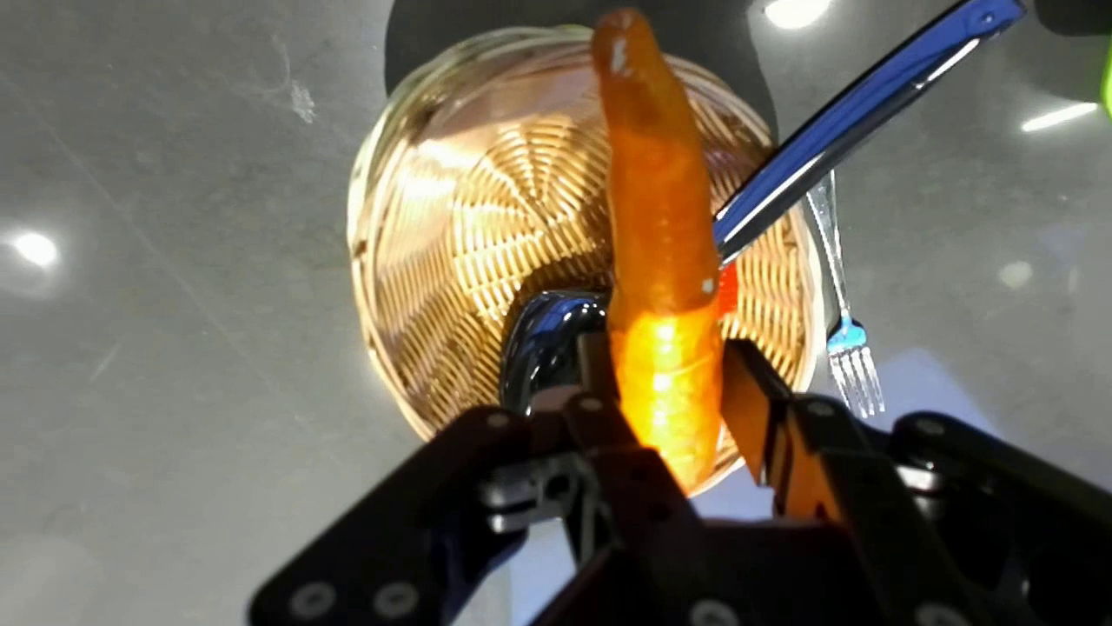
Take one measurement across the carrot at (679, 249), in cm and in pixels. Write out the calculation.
Actual size ≈ 2.4 cm
Edges: (614, 253), (715, 247)
Size in the image = √((715 - 614)² + (253 - 247)²) = 101 px
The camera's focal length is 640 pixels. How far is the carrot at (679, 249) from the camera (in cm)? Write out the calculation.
Depth = focal length · actual size / size in the image = 640 · 2.4 / 101 = 15.2 cm
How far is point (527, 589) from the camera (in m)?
0.560
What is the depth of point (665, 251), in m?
0.148
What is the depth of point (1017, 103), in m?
0.332
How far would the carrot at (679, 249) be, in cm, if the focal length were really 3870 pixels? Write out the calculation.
Depth = focal length · actual size / size in the image = 3870 · 2.4 / 101 = 92.0 cm
